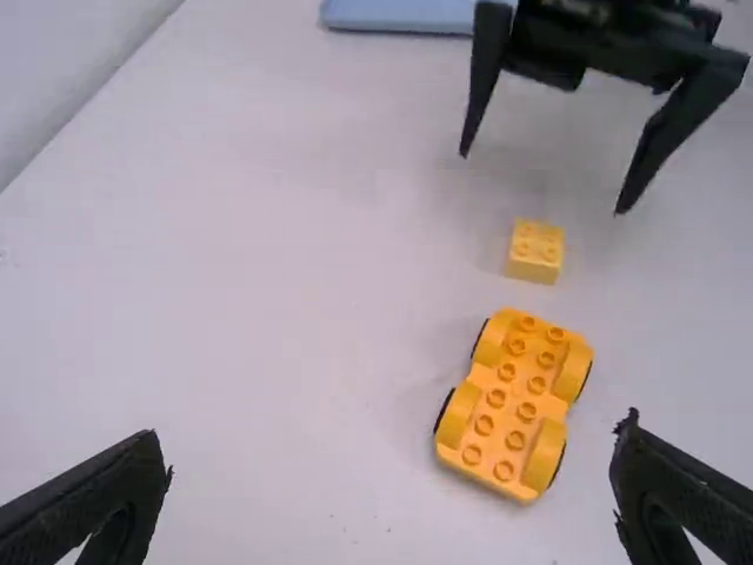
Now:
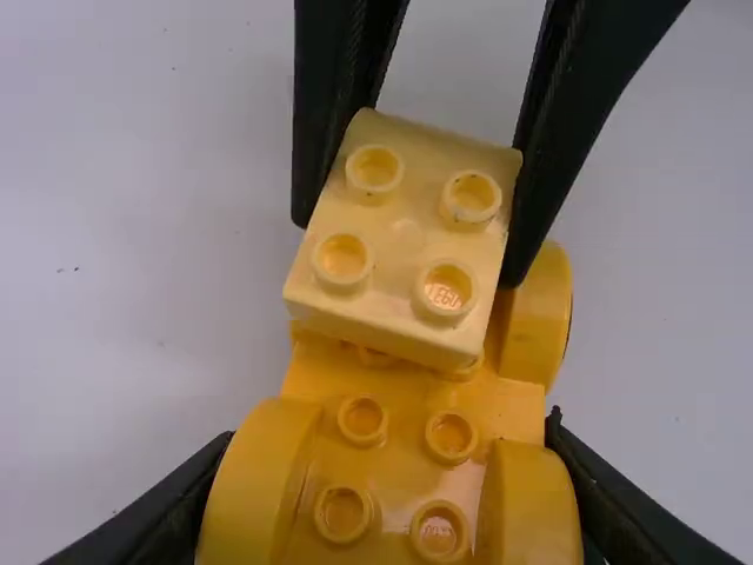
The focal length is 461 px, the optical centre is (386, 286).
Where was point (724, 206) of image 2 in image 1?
[652, 249]
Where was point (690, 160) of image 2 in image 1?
[637, 225]
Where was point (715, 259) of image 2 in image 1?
[642, 277]
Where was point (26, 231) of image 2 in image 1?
[328, 274]
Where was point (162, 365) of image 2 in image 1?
[393, 325]
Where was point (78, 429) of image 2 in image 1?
[368, 346]
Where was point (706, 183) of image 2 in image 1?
[645, 237]
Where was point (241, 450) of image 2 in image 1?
moved
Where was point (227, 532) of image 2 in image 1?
on the gripper
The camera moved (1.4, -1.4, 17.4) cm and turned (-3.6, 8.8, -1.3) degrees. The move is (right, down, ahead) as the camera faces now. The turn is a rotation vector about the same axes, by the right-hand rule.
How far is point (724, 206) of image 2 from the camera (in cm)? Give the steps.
Same point in image 1: (652, 249)
Lens distortion: small
With the camera's turn undone = (652, 249) rotated by (3.6, -8.8, 1.3) degrees = (567, 228)
Parallax in x = 567 - 724 = -157 px
Pixels from centre = 567 - 386 = 181 px
Depth = (focal length · move right - pixels from centre · move ahead) / parallax = (461 · 1.4 - 181 · 17.4) / (-157) = (645.4 - 3149.4) / (-157) = -2504 / (-157) = 15.9 cm
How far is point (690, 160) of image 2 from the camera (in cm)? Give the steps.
Same point in image 1: (637, 225)
Lens distortion: small
With the camera's turn undone = (637, 225) rotated by (3.6, -8.8, 1.3) degrees = (555, 205)
Parallax in x = 555 - 690 = -135 px
Pixels from centre = 555 - 386 = 169 px
Depth = (focal length · move right - pixels from centre · move ahead) / parallax = (461 · 1.4 - 169 · 17.4) / (-135) = (645.4 - 2940.6) / (-135) = -2295.2 / (-135) = 17.0 cm
